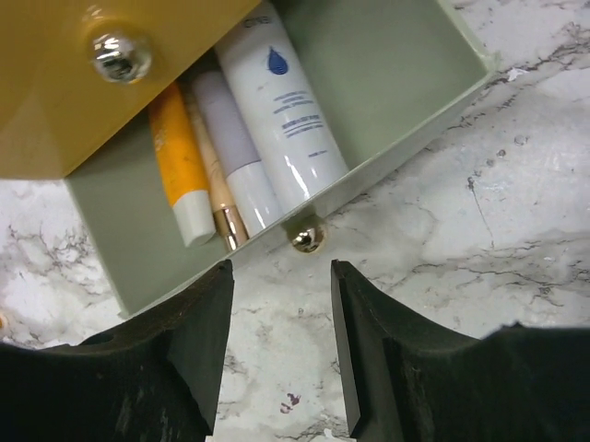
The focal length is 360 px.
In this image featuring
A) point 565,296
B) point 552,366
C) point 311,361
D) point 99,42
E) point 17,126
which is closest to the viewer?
point 552,366

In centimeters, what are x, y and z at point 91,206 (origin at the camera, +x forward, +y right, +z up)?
(21.5, -12.4, 1.0)

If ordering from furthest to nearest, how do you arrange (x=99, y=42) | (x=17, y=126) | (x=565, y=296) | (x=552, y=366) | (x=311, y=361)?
(x=311, y=361), (x=565, y=296), (x=17, y=126), (x=99, y=42), (x=552, y=366)

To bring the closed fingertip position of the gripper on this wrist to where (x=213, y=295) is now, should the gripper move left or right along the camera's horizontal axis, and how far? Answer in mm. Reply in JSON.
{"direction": "left", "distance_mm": 21}

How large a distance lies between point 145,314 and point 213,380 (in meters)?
0.037

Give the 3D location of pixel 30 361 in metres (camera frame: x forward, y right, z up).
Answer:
(0.042, -0.031, -0.016)

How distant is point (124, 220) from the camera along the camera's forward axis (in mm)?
222

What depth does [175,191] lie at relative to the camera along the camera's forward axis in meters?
0.219

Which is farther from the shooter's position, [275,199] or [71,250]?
[71,250]

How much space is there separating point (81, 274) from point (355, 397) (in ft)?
1.115

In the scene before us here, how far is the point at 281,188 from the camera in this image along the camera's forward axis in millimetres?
195

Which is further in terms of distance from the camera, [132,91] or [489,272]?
[489,272]

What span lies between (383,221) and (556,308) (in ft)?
0.354

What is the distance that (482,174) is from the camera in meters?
0.213

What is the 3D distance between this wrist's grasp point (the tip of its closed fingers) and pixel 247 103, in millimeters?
103

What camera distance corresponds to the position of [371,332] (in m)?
0.079

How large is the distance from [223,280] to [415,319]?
0.232 feet

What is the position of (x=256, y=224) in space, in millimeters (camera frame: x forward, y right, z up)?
(216, -25, 0)

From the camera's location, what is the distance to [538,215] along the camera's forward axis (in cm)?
20.2

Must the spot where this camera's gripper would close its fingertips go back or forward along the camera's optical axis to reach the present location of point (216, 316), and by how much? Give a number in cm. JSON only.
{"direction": "back", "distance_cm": 3.0}

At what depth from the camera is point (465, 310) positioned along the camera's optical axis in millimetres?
220

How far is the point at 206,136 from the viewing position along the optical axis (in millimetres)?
232

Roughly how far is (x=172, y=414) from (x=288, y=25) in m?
0.219

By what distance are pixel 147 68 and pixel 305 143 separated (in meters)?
0.083

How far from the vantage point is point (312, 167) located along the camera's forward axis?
0.624 feet

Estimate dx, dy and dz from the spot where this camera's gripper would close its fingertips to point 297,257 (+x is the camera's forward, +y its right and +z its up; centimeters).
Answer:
(11.3, 0.5, -0.5)

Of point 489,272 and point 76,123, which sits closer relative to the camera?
point 76,123
